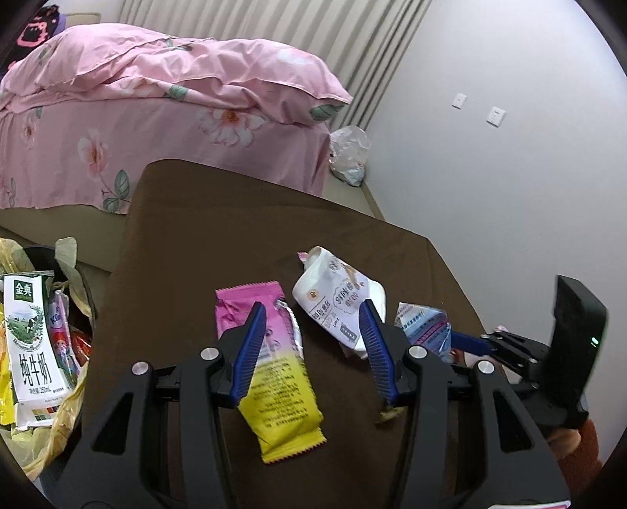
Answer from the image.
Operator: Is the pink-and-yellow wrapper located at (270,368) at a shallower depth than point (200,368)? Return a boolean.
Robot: false
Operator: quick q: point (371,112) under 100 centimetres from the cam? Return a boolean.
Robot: false
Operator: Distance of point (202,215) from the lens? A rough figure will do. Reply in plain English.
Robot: Point (202,215) sits about 23 centimetres away.
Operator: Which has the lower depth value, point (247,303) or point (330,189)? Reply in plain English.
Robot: Closer: point (247,303)
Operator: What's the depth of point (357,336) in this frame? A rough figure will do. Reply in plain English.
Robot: Maybe 19 centimetres.
